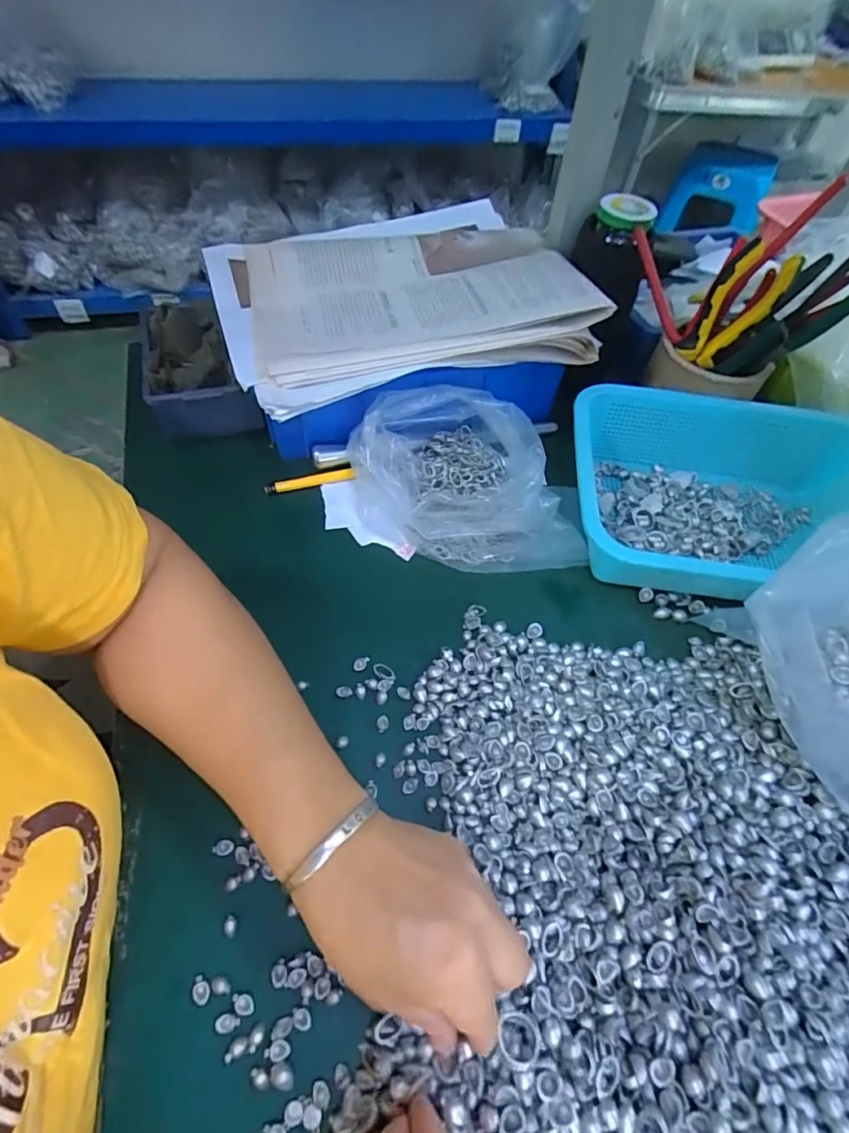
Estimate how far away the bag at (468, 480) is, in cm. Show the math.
Edges: (351, 436), (585, 563)
Physical span ≈ 22.3 cm
Span in pixels = √((585 − 351)² + (563 − 436)²) = 266 px
Focal length ≈ 520 px
Depth = focal length × physical span ÷ span in pixels = 520 × 22.3 ÷ 266 = 43.6 cm
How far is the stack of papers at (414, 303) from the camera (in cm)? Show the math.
Edges: (228, 358), (599, 290)
Physical span ≈ 33.8 cm
Span in pixels = √((599 − 228)² + (358 − 290)²) = 377 px
Depth = focal length × physical span ÷ span in pixels = 520 × 33.8 ÷ 377 = 46.6 cm
